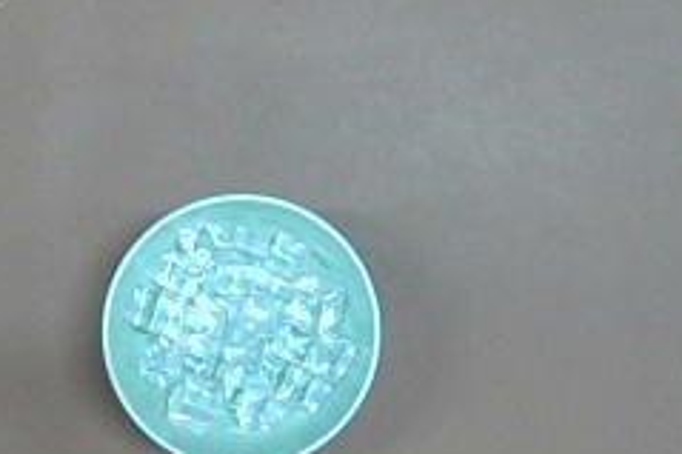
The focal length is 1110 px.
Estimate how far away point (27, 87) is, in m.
0.578
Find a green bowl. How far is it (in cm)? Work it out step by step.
Pixel: (235, 452)
Opposite edges: (104, 332), (380, 332)
Span in pixels = 380 − 104 = 276 px
True span ≈ 13.7 cm
Distance = focal length × true span / span in pixels = 1110 × 13.7 / 276 = 55.1 cm
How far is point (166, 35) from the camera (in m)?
0.575
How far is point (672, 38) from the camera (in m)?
0.570
